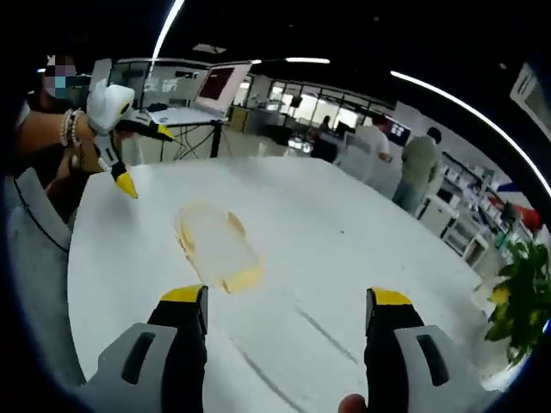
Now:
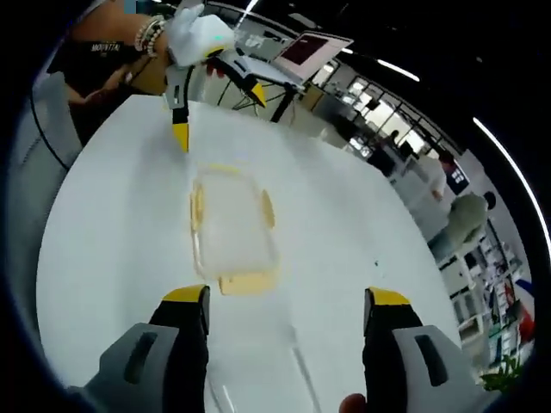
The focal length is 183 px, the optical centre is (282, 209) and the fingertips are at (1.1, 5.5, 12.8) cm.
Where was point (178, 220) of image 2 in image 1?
[173, 255]
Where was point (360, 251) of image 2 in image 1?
[329, 232]
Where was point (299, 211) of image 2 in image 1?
[263, 218]
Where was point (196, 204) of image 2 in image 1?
[185, 239]
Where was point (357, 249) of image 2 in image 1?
[326, 232]
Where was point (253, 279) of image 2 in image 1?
[247, 276]
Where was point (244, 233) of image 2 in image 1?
[227, 247]
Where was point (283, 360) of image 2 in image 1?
[297, 330]
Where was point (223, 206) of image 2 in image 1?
[203, 234]
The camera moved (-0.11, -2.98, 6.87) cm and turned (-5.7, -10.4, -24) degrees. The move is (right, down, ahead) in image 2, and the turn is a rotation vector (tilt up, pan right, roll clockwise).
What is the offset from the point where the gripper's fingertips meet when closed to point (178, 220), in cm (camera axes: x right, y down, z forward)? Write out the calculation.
Same point in image 1: (173, 255)
Lens distortion: too large to triangulate
Depth ≈ 20.1 cm
Right of the camera ≈ -12.9 cm
Down from the camera ≈ 1.4 cm
Offset = (right, down, depth) - fingertips = (-12.9, 1.4, 20.1) - (1.1, 5.5, 12.8) = (-14.0, -4.1, 7.3) cm
Between the fingers? no
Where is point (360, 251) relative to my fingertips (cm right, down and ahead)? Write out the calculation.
Same point in image 1: (329, 232)
Lens distortion: too large to triangulate
Depth ≈ 34.7 cm
Right of the camera ≈ 16.0 cm
Down from the camera ≈ 8.7 cm
Offset = (right, down, depth) - fingertips = (16.0, 8.7, 34.7) - (1.1, 5.5, 12.8) = (14.9, 3.2, 21.9) cm
Between the fingers? no
